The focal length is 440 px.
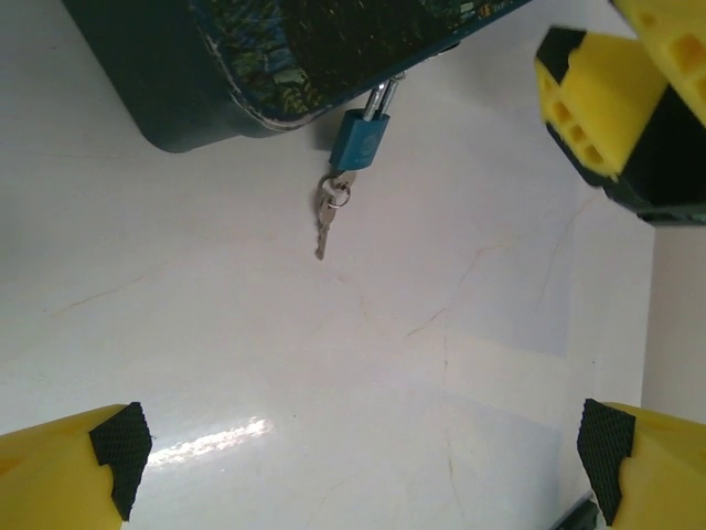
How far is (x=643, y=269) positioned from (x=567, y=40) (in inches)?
18.41

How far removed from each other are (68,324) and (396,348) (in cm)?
16.0

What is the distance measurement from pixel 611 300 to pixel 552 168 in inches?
8.01

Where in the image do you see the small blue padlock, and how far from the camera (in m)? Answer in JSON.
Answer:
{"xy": [359, 138], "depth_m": 0.187}

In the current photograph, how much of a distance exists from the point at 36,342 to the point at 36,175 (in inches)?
2.05

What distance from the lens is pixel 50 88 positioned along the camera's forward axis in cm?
13.2

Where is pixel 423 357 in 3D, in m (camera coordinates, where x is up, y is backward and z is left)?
(-0.056, -0.262, -0.042)

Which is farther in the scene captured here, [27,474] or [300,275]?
[300,275]

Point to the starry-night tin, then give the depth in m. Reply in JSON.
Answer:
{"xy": [276, 55], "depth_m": 0.099}

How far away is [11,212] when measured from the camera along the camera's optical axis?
0.128m

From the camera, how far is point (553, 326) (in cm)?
37.9

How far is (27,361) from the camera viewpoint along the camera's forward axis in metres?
0.133

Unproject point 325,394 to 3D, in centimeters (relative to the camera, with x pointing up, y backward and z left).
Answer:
(-6.4, -21.4, 1.4)

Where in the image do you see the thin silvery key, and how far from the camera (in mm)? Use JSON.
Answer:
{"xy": [328, 215], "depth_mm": 203}

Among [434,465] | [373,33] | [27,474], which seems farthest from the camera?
[434,465]

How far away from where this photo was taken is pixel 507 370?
332 millimetres

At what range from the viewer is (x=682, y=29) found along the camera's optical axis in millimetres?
117

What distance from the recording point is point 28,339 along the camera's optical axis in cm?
13.3

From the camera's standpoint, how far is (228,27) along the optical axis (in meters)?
0.091

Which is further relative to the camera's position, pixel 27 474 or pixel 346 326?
pixel 346 326
